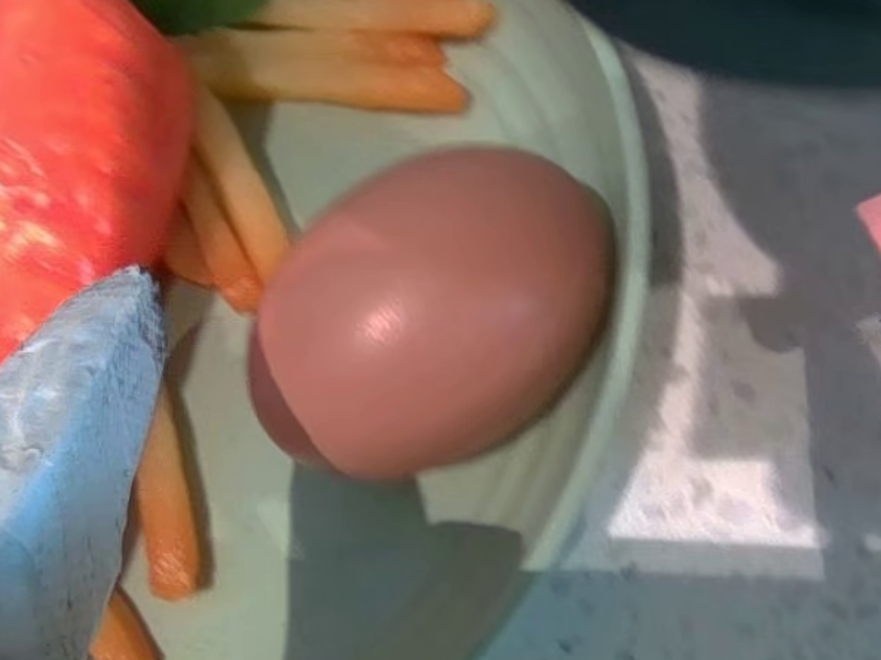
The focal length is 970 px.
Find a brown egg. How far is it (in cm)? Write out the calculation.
Location: (430, 314)
Opposite edges: (313, 461), (550, 164)
Apparent span = sqrt((550 - 313)^2 + (461 - 164)^2) = 380 px
True span: about 5.9 cm
Distance from the camera = focal length * true span / apparent span = 970 * 5.9 / 380 = 15.1 cm
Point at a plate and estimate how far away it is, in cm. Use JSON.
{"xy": [370, 574], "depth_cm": 16.2}
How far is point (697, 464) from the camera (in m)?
0.154
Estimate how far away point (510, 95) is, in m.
0.185
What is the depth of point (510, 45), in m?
0.186
